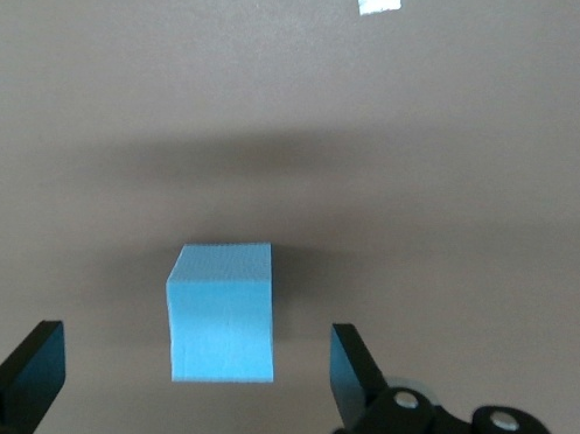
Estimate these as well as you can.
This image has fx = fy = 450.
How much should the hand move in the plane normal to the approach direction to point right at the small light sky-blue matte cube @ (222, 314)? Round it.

Aligning the claw with the small light sky-blue matte cube @ (222, 314) in the gripper's frame takes 1 cm right and 3 cm down.

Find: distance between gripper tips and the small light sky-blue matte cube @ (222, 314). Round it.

Around 9 cm to the small light sky-blue matte cube @ (222, 314).

